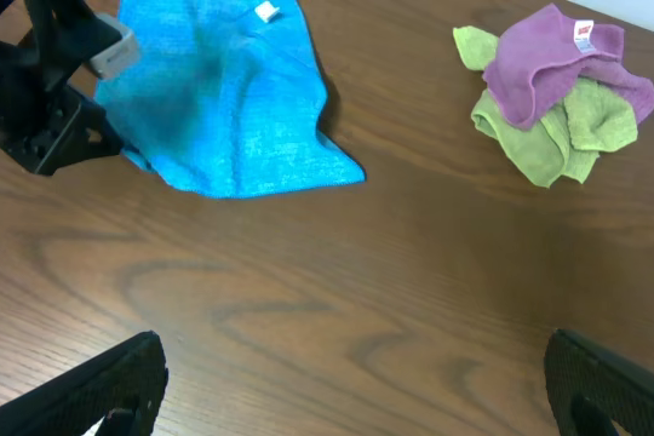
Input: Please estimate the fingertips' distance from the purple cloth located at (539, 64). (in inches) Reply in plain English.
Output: The purple cloth located at (539, 64) sits 16.6 in from the gripper's fingertips.
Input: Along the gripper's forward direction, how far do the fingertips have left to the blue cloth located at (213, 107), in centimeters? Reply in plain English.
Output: The approach depth from the fingertips to the blue cloth located at (213, 107) is about 37.7 cm.
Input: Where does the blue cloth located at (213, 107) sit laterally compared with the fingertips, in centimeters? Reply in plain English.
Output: The lateral offset of the blue cloth located at (213, 107) from the gripper fingertips is 15.4 cm to the left.
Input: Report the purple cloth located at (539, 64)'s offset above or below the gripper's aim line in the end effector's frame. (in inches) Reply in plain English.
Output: The up/down move of the end effector in its own frame that lines it up with the purple cloth located at (539, 64) is 1.8 in up.
